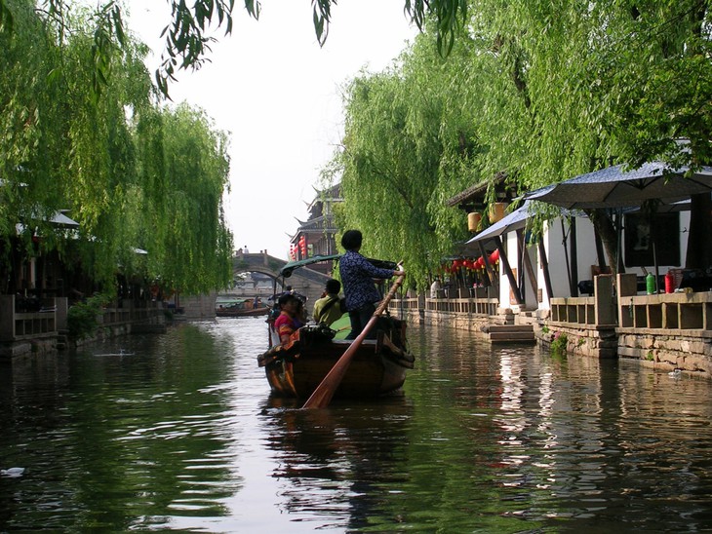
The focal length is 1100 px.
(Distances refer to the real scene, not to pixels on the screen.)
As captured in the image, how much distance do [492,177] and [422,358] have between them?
4.61 meters

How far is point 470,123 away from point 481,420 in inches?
856

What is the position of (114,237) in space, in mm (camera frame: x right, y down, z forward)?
(-5095, -628, 23125)

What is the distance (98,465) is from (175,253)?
27.0 metres

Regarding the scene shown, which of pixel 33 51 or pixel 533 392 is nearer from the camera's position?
pixel 533 392

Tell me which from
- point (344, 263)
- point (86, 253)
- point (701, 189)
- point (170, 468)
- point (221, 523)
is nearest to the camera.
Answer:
point (221, 523)

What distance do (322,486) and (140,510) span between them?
1.12m

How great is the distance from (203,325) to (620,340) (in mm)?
40391

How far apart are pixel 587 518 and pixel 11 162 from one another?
13299 mm

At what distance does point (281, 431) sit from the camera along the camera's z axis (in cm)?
948

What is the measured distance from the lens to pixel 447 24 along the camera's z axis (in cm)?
649

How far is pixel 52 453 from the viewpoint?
27.5 feet

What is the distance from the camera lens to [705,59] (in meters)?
12.6

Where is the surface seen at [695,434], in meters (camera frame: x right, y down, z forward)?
(2.67, 1.32, 8.62)

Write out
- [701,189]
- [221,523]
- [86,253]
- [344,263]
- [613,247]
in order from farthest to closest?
[86,253] > [613,247] > [701,189] > [344,263] > [221,523]

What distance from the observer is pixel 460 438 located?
8.71m

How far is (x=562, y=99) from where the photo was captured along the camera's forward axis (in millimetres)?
15625

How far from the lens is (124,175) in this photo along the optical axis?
75.9 ft

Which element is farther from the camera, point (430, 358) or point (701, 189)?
point (430, 358)

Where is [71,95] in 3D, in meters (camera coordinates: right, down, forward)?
(-4.50, -2.71, 17.36)

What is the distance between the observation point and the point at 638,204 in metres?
18.0

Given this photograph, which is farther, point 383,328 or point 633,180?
point 633,180

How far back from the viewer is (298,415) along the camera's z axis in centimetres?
1059
